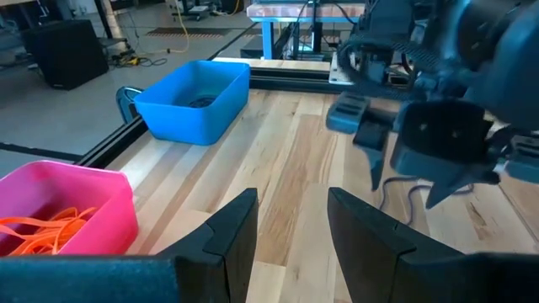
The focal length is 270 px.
How distant is the pink basket located at (49, 186) from the gripper fingertips? Report lengths in cm.
30.8 centimetres
